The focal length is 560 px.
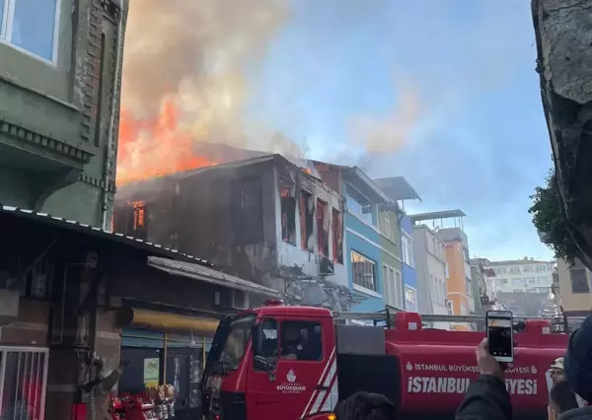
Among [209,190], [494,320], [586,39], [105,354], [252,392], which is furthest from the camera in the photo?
[209,190]

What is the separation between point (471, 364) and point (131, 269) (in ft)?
20.2

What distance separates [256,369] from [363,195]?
19.5 metres

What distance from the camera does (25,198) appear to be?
349 inches

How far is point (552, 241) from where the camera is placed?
10.6 metres

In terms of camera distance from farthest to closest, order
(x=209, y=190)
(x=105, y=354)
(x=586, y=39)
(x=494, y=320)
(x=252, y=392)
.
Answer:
1. (x=209, y=190)
2. (x=105, y=354)
3. (x=252, y=392)
4. (x=586, y=39)
5. (x=494, y=320)

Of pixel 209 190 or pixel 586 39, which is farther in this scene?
pixel 209 190

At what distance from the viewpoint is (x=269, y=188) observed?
720 inches

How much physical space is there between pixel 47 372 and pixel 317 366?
4.09 metres

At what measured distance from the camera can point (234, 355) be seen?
8203mm

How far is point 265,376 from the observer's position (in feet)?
25.6

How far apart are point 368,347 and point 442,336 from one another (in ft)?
4.28

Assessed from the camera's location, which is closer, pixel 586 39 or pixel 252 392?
pixel 586 39

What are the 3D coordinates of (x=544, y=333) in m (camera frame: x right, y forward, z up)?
(4.14, 9.30, -2.06)

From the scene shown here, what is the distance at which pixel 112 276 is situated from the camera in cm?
986

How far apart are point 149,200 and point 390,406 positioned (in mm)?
18742

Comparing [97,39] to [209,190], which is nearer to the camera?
[97,39]

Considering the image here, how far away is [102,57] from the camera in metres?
11.2

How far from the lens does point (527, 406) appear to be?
28.3 ft

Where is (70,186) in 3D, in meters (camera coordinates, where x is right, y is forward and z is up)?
(-4.00, 9.90, 0.41)

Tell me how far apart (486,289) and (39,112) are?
186 feet

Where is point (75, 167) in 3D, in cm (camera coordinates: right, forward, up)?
(-353, 894, 69)

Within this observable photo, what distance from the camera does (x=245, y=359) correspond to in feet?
26.0
